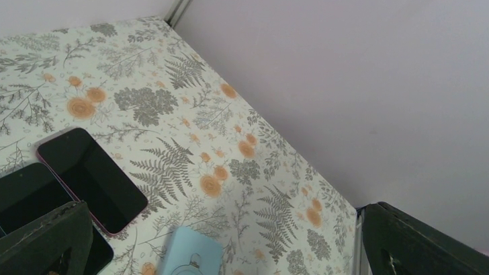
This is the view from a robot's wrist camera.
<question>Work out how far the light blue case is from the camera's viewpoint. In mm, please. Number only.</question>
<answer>381</answer>
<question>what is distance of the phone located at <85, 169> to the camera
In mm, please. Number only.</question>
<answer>372</answer>
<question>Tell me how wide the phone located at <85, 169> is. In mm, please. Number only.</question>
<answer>68</answer>
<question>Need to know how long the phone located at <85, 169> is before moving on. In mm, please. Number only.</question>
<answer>145</answer>
